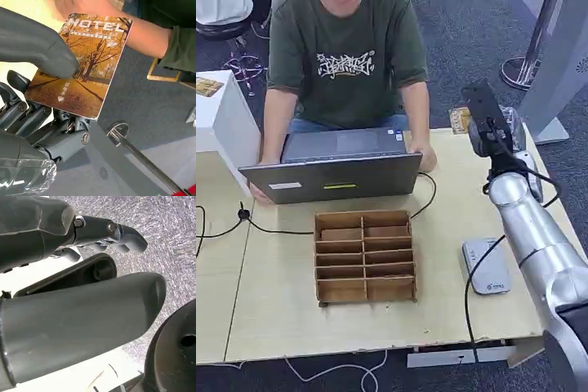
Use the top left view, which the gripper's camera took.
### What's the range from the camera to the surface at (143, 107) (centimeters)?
224 cm

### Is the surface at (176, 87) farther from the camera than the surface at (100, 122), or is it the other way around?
The surface at (176, 87)

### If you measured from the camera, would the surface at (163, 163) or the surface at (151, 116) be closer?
The surface at (151, 116)

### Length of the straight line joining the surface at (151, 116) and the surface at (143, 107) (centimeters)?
30 cm

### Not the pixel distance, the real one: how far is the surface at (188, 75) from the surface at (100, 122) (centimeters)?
143 cm

